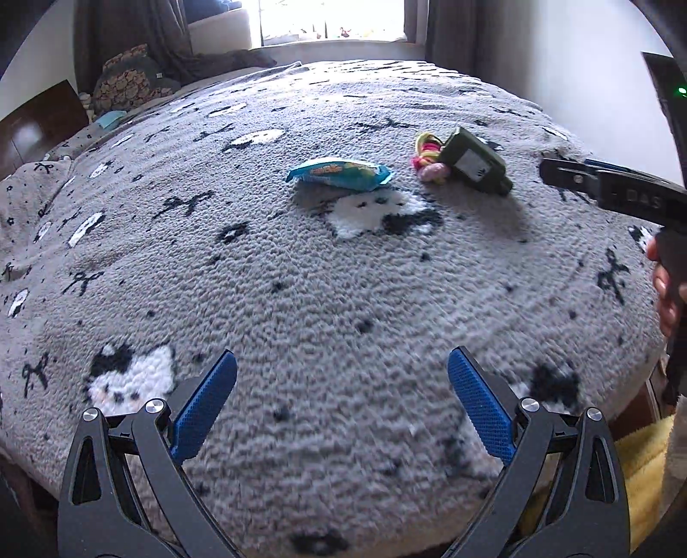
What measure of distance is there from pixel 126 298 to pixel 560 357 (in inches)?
12.95

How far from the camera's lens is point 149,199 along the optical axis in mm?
268

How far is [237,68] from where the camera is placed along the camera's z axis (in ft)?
3.358

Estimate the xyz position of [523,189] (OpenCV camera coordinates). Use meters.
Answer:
(0.203, -0.098, 0.237)

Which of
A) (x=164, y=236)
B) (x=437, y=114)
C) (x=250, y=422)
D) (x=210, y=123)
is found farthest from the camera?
(x=210, y=123)

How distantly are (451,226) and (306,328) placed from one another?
0.140m

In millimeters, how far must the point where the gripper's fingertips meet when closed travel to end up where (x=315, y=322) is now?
28

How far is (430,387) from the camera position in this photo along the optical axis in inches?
4.91

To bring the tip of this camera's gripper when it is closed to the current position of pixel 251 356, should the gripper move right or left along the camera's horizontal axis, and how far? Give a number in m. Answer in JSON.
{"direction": "left", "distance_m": 0.052}

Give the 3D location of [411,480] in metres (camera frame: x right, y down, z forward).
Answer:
(0.033, 0.101, 0.098)

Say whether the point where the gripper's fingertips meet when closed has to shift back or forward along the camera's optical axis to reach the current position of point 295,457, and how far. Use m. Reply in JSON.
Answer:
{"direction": "back", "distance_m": 0.024}

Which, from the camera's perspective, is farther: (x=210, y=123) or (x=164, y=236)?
(x=210, y=123)

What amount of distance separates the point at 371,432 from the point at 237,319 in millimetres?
103

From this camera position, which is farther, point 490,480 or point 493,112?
point 493,112

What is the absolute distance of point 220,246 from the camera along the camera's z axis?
19.6 centimetres

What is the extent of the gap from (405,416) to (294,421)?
5.6cm

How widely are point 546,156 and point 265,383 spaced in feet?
1.593

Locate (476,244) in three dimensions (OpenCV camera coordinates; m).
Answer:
(0.104, -0.025, 0.187)

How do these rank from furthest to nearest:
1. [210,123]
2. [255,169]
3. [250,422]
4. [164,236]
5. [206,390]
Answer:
[210,123] → [255,169] → [164,236] → [250,422] → [206,390]

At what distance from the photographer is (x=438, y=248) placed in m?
0.186

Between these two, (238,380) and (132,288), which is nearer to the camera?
(238,380)

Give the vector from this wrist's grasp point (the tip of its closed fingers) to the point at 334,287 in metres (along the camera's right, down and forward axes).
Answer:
(-0.006, -0.028, 0.036)

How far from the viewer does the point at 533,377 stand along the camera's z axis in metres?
0.119

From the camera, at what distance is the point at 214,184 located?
266 millimetres

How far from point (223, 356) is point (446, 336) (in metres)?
0.118

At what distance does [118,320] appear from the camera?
0.499ft

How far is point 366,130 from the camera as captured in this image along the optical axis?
32.4 centimetres
